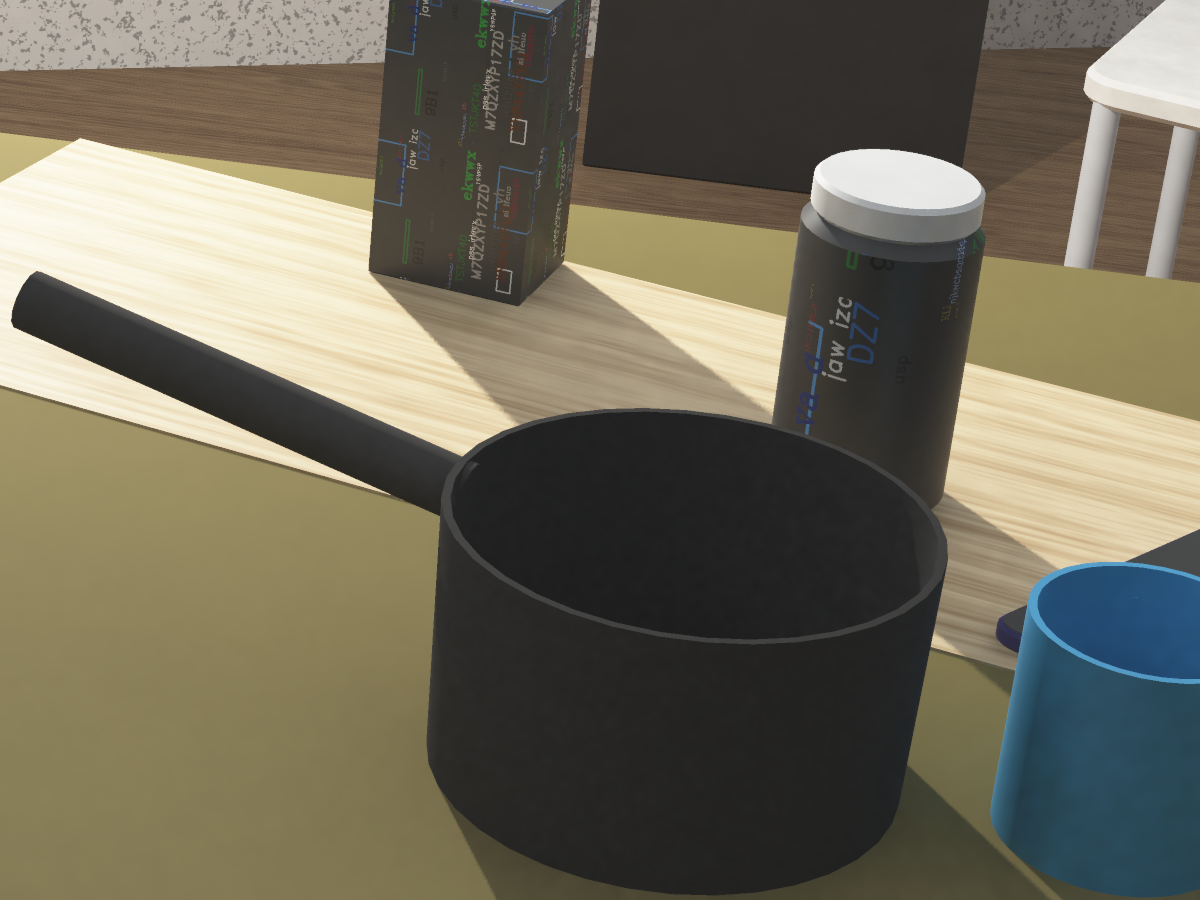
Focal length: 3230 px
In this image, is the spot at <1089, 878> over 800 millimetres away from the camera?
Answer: yes
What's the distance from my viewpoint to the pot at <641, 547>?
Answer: 1173 millimetres
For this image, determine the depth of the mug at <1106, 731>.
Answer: 1049 millimetres
